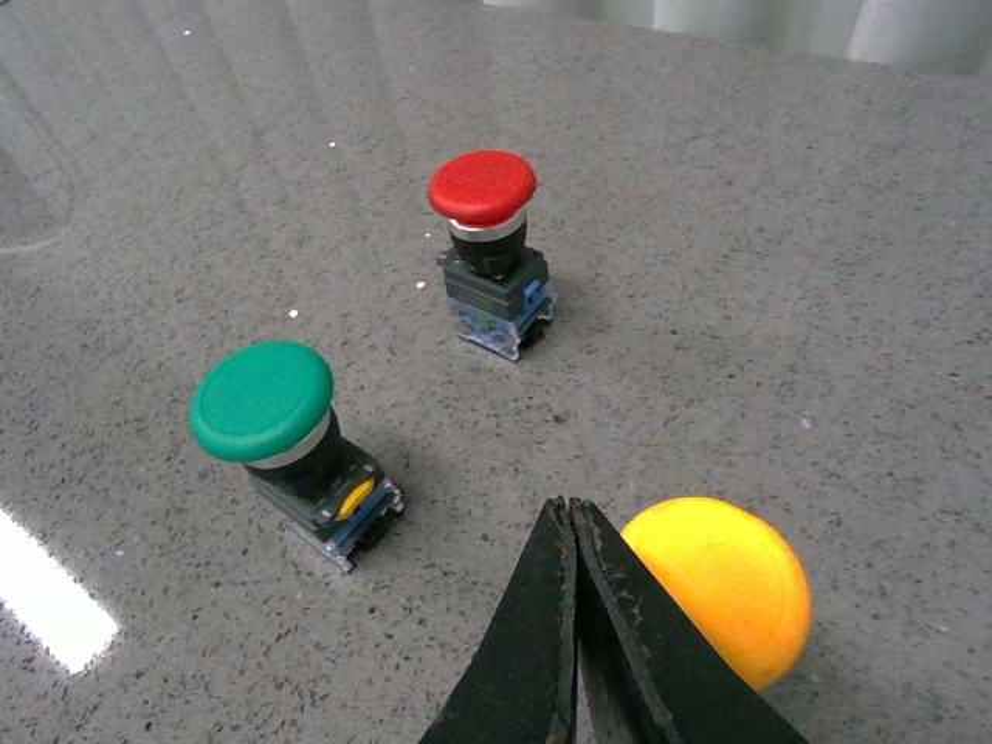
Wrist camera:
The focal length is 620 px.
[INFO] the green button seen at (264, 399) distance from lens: 16.9cm
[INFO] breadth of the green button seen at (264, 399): 4.0cm
